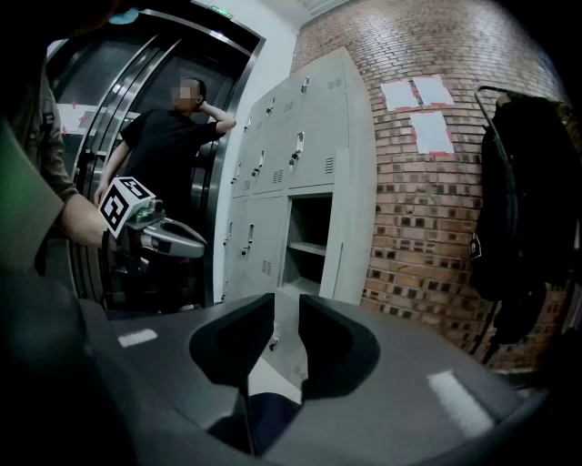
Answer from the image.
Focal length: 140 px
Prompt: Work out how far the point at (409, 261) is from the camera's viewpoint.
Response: Somewhere near 0.574 m.

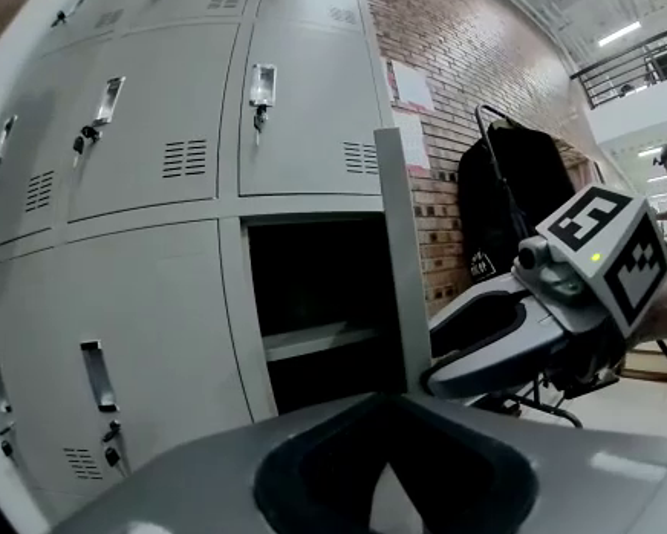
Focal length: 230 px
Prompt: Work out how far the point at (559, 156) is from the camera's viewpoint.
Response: Somewhere near 0.633 m.

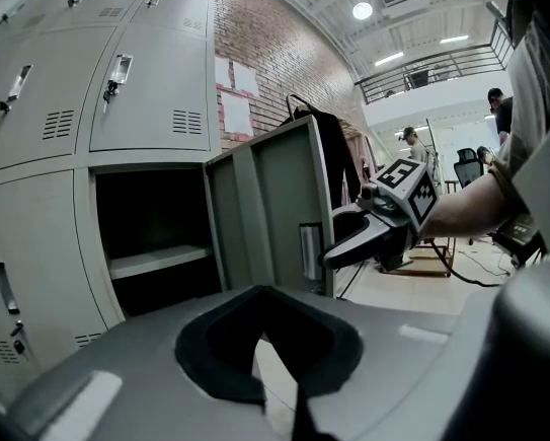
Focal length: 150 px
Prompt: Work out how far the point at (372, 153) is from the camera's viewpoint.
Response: Somewhere near 1.281 m.

